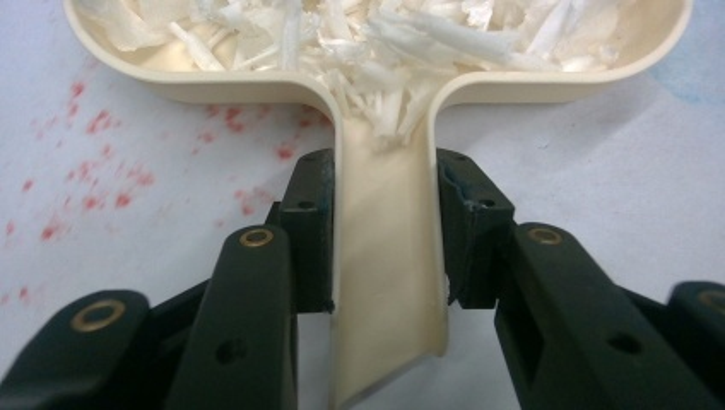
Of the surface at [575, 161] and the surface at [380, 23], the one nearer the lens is the surface at [380, 23].
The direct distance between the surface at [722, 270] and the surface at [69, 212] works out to 20.1 centimetres.
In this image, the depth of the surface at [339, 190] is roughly 8.7 centimetres.
